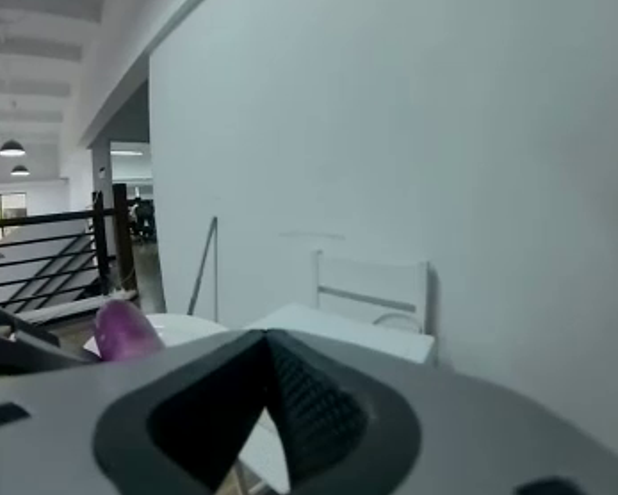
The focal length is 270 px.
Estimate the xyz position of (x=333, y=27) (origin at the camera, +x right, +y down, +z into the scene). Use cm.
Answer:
(9.4, -63.0, 62.6)

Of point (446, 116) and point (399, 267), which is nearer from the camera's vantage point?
point (446, 116)

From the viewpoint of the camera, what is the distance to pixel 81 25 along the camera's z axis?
75.49 inches

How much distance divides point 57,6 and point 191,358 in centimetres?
397.5

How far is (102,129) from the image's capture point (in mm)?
2568

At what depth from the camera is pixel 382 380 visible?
0.256 ft

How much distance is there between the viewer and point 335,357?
0.305ft

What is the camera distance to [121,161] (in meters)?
3.715

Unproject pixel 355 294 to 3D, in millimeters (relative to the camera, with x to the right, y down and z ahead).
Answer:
(128, 132, 765)

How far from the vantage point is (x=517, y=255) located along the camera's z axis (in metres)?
0.524

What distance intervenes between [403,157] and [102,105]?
9.314 ft

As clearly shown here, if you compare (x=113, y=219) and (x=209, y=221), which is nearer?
(x=209, y=221)

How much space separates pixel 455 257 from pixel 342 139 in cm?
41.5

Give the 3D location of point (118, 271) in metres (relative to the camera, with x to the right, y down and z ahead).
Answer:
(-1.872, 0.313, 2.325)

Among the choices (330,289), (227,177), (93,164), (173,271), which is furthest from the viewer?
(93,164)

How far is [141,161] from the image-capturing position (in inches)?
155.11

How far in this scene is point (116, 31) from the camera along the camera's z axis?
1546mm

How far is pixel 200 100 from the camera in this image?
105.8 cm

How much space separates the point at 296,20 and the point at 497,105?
2.170 feet

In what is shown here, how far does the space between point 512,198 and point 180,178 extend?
4.452ft

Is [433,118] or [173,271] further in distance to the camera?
[173,271]

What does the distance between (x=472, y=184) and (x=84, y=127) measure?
3.996 meters

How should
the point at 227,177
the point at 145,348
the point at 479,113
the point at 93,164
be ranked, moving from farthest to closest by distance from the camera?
the point at 93,164 → the point at 227,177 → the point at 479,113 → the point at 145,348
